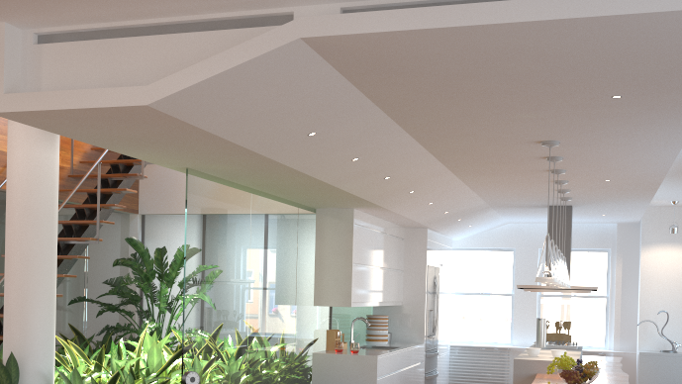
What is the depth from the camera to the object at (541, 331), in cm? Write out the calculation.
Edges: (542, 317), (541, 348)
Physical size parallel to the image plane ≈ 36.0 cm
Size in pixels = √((542 - 541)² + (348 - 317)²) = 31 px
Focal length ≈ 880 px
Depth = focal length · physical size / size in pixels = 880 · 36.0 / 31 = 1021.9 cm
